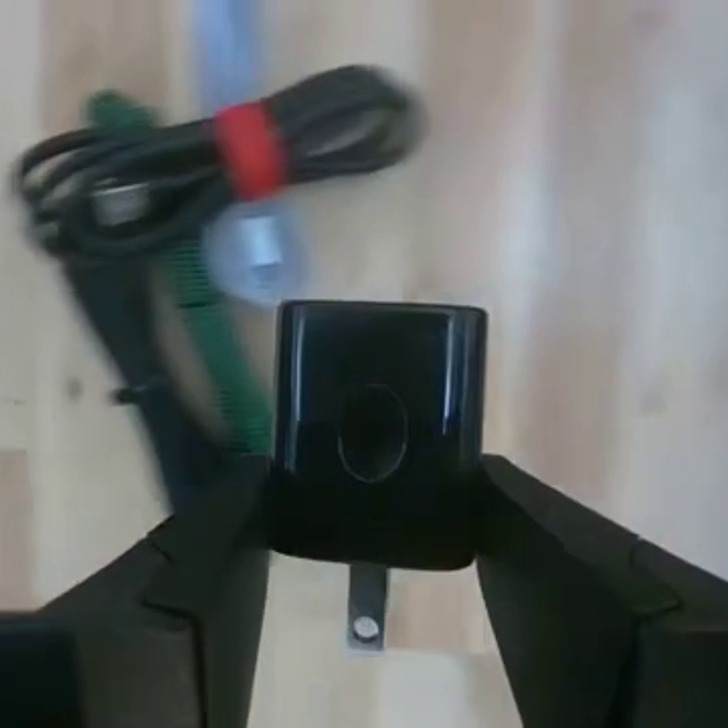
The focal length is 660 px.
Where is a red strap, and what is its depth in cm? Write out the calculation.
Pixel: (245, 124)
Opposite edges: (237, 107), (266, 195)
Apparent size = √((266 − 237)² + (195 − 107)²) = 93 px
Physical size ≈ 2.7 cm
Distance = focal length × physical size / apparent size = 660 × 2.7 / 93 = 19.2 cm
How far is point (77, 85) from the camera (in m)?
0.234
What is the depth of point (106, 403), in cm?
24.6
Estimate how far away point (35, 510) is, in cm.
25.2
